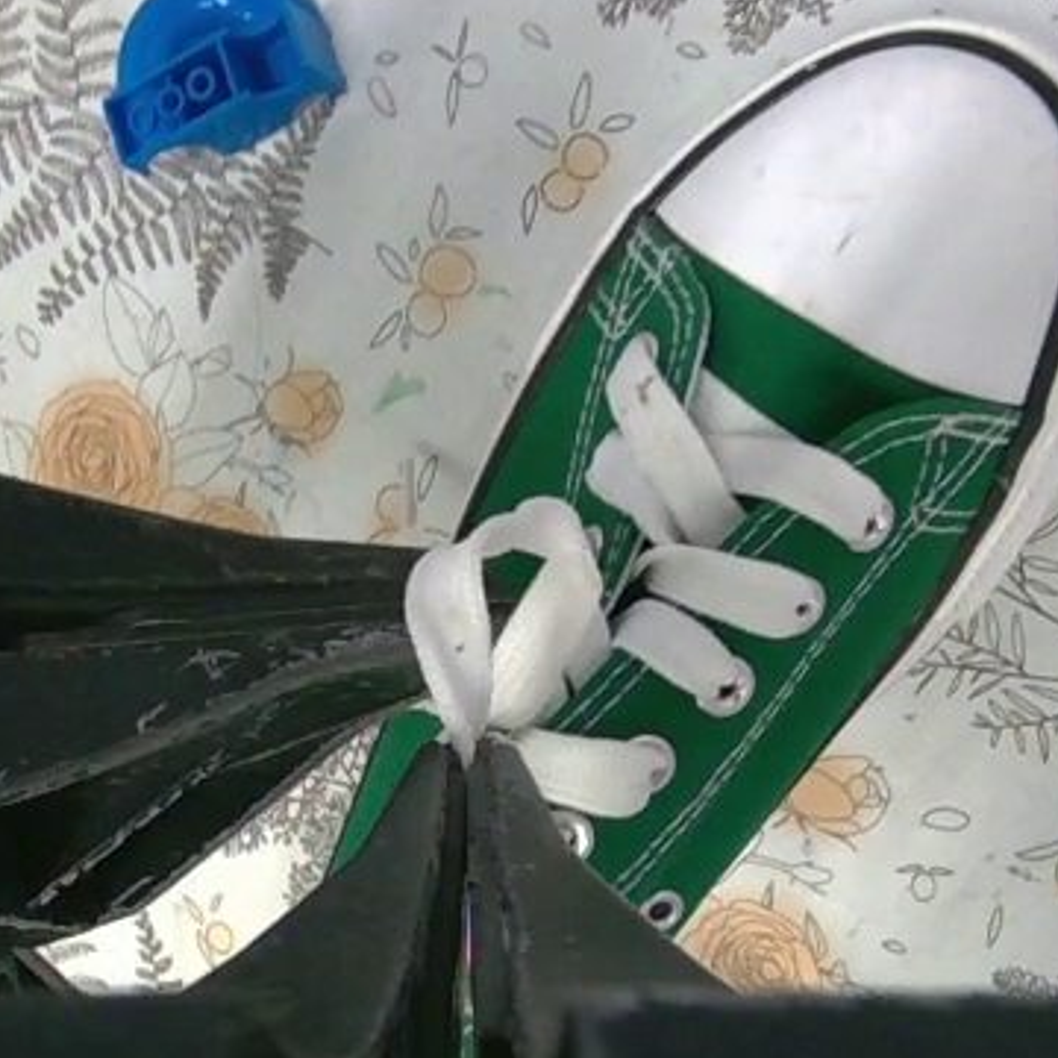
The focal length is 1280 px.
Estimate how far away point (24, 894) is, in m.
0.169
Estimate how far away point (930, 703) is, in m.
0.243
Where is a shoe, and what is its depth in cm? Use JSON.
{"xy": [780, 459], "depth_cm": 19.8}
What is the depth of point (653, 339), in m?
0.216
